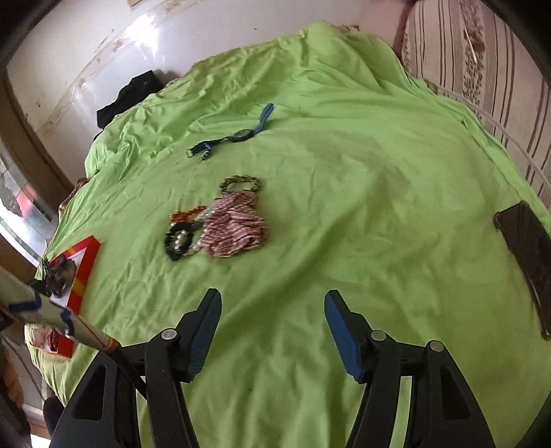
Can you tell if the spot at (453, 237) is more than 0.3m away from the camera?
no
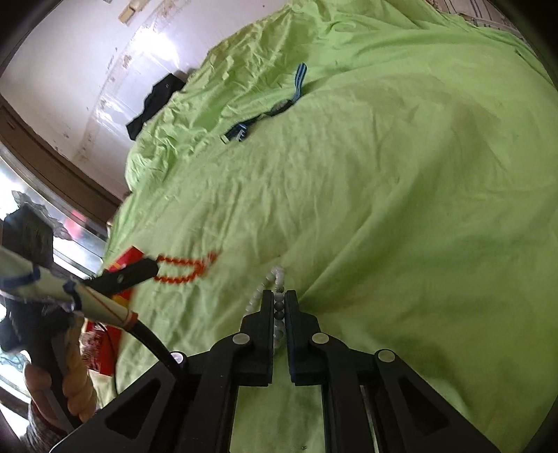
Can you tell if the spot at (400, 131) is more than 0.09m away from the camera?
yes
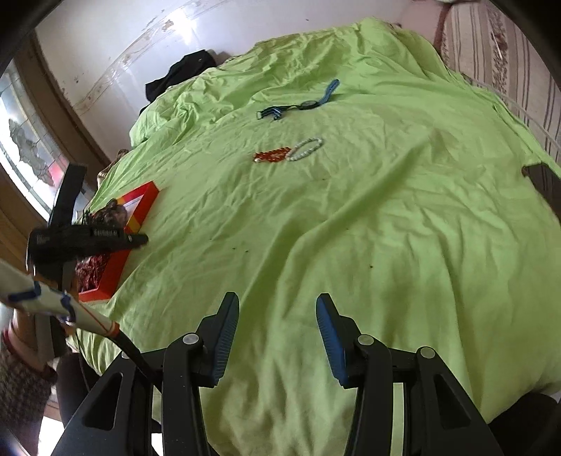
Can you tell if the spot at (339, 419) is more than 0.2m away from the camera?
no
